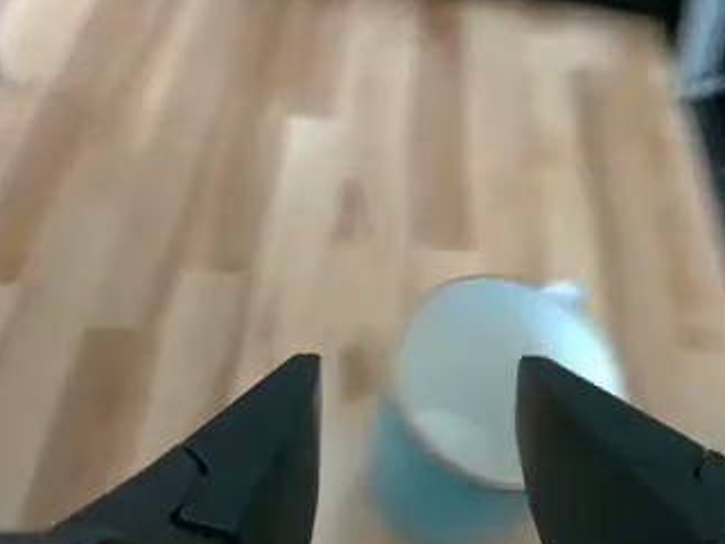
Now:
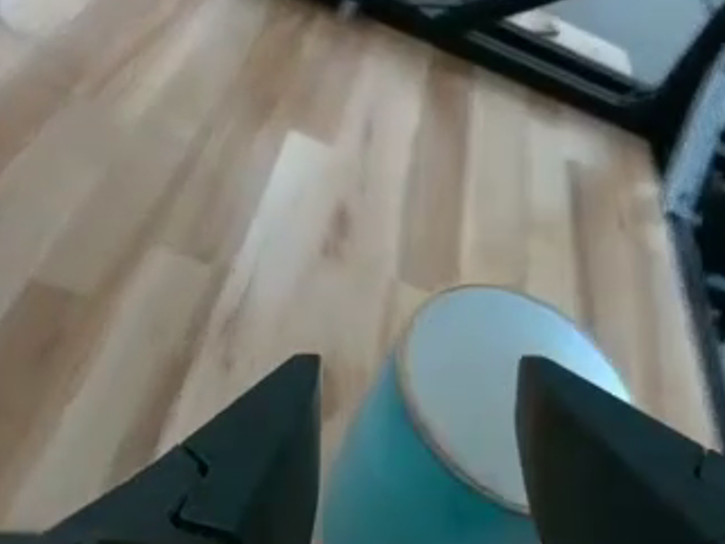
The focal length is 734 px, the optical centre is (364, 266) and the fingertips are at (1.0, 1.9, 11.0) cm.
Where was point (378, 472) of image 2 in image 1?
[397, 460]
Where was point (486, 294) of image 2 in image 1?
[485, 285]
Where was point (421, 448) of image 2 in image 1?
[422, 448]
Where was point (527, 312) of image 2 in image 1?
[526, 303]
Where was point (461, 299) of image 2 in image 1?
[462, 292]
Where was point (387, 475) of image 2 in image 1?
[404, 464]
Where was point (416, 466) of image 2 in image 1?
[424, 460]
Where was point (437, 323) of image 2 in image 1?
[440, 317]
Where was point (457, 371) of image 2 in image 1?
[465, 364]
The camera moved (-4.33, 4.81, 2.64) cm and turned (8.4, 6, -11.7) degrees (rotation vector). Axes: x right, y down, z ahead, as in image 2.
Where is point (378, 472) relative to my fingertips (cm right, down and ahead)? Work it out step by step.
Same point in image 1: (397, 460)
Lens distortion: small
Corrected for the turn = (397, 460) rotated by (-8.4, -6, 11.7) degrees = (266, 576)
Disparity in x = 266 − 378 = -112 px
Pixels from centre = 266 − 364 = -98 px
Depth = (focal length × move right − pixels from centre × move ahead) / disparity = (734 × (-4.33) − (-98) × 2.64) / (-112) = (-3178.22 − (-258.72)) / (-112) = -2919.5 / (-112) = 26.1 cm
Right of the camera = (x − centre x) × depth / focal length = (378 − 364) × 26.1 / 734 = 0.5 cm
Down from the camera = (y − centre y) × depth / focal length = (472 − 266) × 26.1 / 734 = 7.3 cm
From the fingertips = (right, down, depth) − fingertips = (0.5, 7.3, 26.1) − (1.0, 1.9, 11.0) = (-0.5, 5.4, 15.1) cm
Between the fingers? no
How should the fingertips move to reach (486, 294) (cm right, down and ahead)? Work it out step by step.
Same point in image 1: (485, 285)
Lens distortion: small
Corrected for the turn = (485, 285) rotated by (-8.4, -6, 11.7) degrees = (391, 409)
Disparity in y = 409 − 294 = 115 px
Pixels from centre = 409 − 266 = 143 px
Depth = (focal length × move down − pixels from centre × move ahead) / disparity = (734 × 4.81 − 143 × 2.64) / 115 = (3530.54 − 377.52) / 115 = 3153.02 / 115 = 27.4 cm
Right of the camera = (x − centre x) × depth / focal length = (486 − 364) × 27.4 / 734 = 4.6 cm
Down from the camera = (y − centre y) × depth / focal length = (294 − 266) × 27.4 / 734 = 1.0 cm
From the fingertips = (right, down, depth) − fingertips = (4.6, 1.0, 27.4) − (1.0, 1.9, 11.0) = (3.6, -0.9, 16.4) cm
Between the fingers? no
